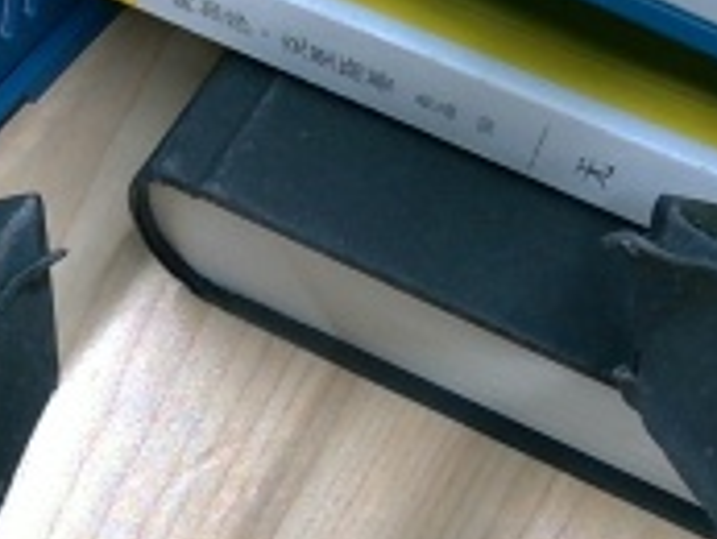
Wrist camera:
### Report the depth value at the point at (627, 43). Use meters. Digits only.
0.113

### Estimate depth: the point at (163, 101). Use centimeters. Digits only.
17.0

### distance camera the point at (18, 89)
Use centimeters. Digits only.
16.5

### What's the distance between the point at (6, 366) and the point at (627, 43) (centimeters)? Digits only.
8.1

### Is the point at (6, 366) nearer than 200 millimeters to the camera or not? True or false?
True.

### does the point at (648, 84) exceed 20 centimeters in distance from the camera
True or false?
False.

